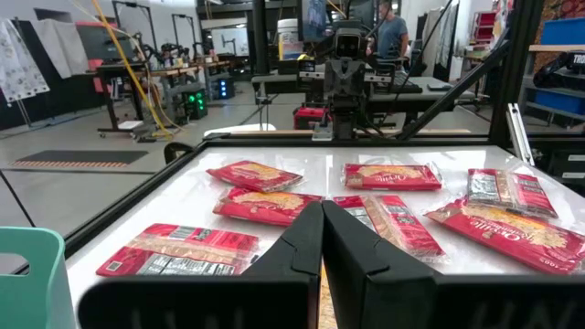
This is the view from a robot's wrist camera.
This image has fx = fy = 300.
What's the lateral misalignment of the bag at pixel column 521, row 237 relative to the jaws? Report lengths in m. Roughly is fine. Format: JSON Use signs: + is right.
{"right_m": 0.26}

How far should the hand move laterally to line up with the turned-over bags at pixel column 178, row 251? Report lengths in m. Roughly is fine. Format: JSON Count right as positive.
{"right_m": -0.15}

In camera terms, does the TCP go up or down to point at the turned-over bags at pixel column 178, row 251? Format: JSON
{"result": "down"}

In the wrist image, what vertical offset does the bag at pixel column 521, row 237 have from the end effector's pointing axis? Report lengths in m. Roughly is fine. Format: JSON Count down as positive.
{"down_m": 0.14}

How deep is the bag at pixel column 521, row 237 relative to the fingertips, in the gripper's pointing direction? Report lengths in m. Roughly is fine. Format: JSON
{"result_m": 0.20}

How far away does the turned-over bags at pixel column 178, row 251 sit from the point where this was shot? Report lengths in m. Roughly is fine. Format: JSON
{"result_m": 0.35}

